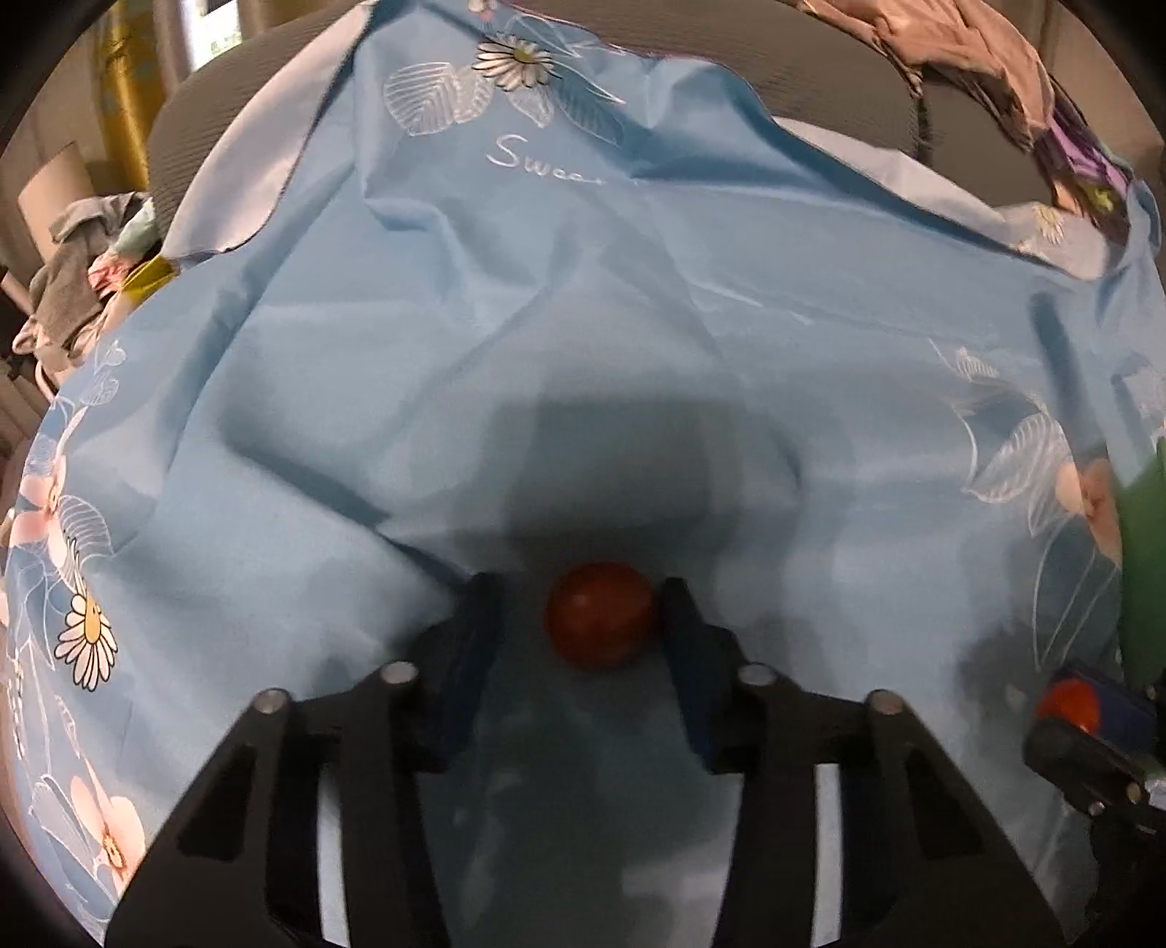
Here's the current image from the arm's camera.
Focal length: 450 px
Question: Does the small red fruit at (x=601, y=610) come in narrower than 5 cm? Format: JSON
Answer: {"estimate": true}

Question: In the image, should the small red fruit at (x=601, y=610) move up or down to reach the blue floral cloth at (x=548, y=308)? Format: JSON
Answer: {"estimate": "up"}

